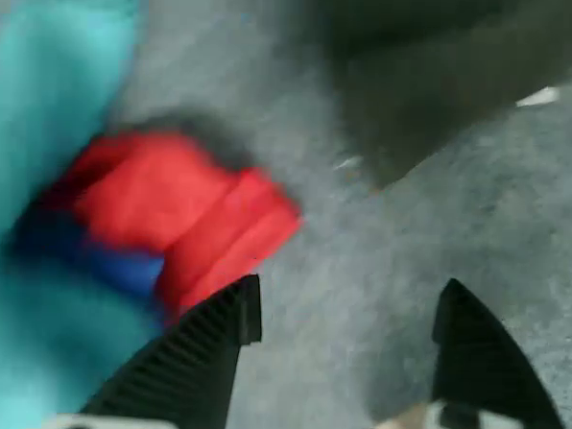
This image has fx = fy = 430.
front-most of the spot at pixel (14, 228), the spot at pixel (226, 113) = spot at pixel (14, 228)
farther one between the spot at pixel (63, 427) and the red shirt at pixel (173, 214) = red shirt at pixel (173, 214)
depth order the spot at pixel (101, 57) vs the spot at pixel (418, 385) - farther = spot at pixel (418, 385)
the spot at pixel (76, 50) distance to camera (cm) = 18.0
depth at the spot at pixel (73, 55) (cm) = 18.0
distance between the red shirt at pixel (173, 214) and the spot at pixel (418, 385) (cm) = 15.7
